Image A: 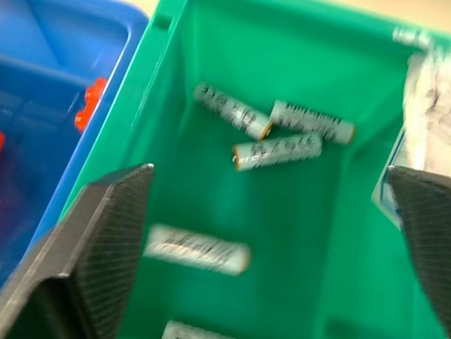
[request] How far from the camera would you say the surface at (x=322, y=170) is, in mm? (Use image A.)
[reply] roughly 206 millimeters
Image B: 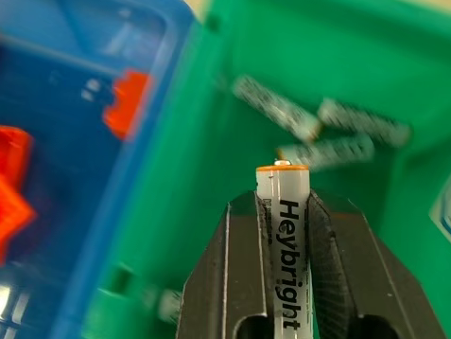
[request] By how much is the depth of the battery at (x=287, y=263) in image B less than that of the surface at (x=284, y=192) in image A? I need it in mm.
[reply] 109 millimeters
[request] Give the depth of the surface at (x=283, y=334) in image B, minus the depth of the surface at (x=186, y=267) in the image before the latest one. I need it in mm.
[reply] -86 millimeters
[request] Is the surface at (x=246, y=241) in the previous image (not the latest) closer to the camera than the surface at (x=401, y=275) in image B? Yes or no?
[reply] no
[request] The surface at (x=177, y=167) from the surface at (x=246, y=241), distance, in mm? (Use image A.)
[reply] roughly 55 millimeters
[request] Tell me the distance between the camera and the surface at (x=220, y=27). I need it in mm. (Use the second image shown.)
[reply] roughly 134 millimeters
